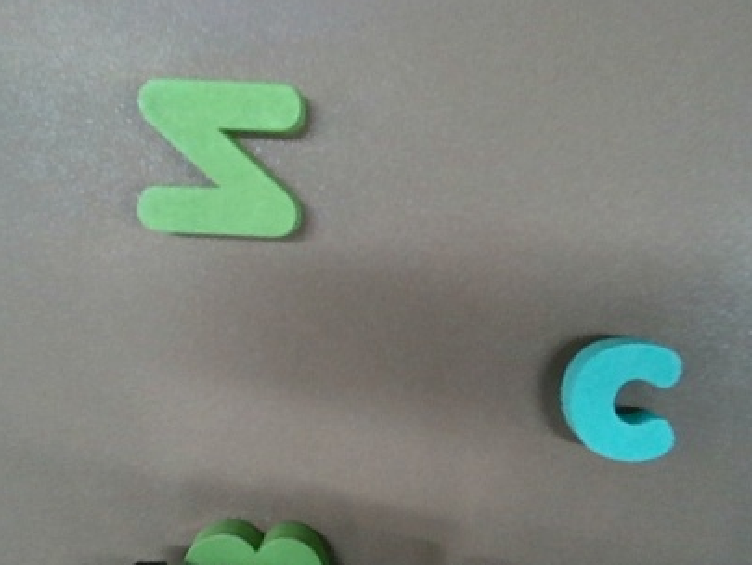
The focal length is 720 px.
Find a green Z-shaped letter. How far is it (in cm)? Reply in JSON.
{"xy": [194, 112], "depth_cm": 13.9}
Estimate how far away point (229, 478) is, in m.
0.157
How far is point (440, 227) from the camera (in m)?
0.147
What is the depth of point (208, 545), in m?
0.154
